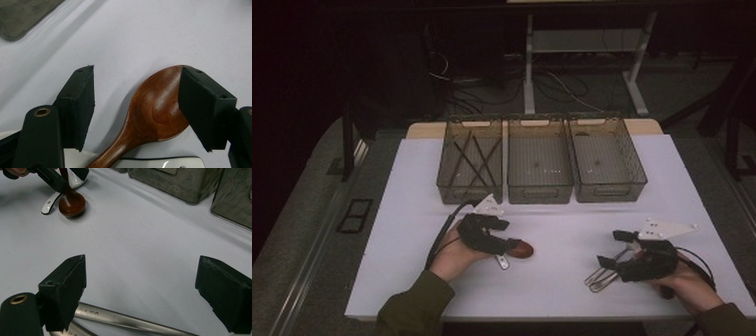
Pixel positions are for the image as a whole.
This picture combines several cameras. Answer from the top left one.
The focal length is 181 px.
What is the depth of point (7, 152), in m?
0.060
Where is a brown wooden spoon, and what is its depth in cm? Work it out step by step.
Position in the image: (155, 107)
Endpoints: (128, 111), (170, 138)
Span in pixels = √((170 − 128)² + (138 − 111)²) = 50 px
Actual span ≈ 2.9 cm
Depth = focal length × actual span / span in pixels = 181 × 2.9 / 50 = 10.5 cm
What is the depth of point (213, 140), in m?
0.069
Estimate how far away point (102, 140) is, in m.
0.118
